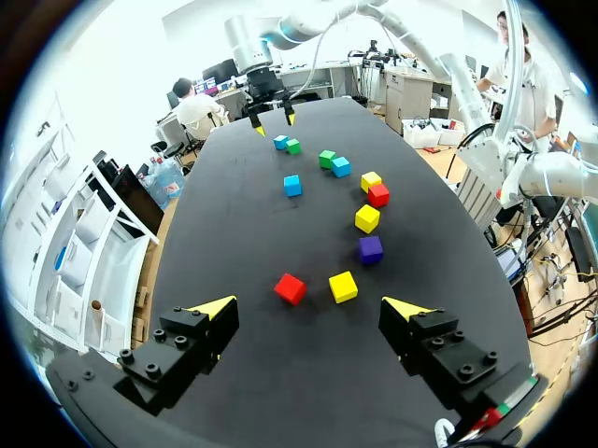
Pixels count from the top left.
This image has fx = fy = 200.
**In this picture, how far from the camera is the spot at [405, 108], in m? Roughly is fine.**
1.61m.

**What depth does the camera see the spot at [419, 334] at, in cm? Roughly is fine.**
6cm.

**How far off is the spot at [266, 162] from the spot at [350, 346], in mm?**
469mm.

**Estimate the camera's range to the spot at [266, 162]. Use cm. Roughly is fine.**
50cm.

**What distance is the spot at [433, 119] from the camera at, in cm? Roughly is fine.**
167cm.

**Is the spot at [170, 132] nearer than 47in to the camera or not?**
No.

